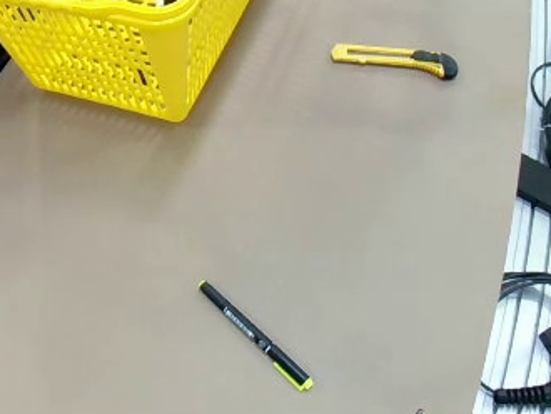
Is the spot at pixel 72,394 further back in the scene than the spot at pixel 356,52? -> no
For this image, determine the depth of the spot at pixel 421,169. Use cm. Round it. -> 61 cm
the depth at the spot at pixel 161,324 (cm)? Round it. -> 52 cm
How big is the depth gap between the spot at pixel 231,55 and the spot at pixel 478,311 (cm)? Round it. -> 14 cm
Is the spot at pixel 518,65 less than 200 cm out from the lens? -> yes
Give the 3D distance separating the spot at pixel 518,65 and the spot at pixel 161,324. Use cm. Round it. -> 51 cm
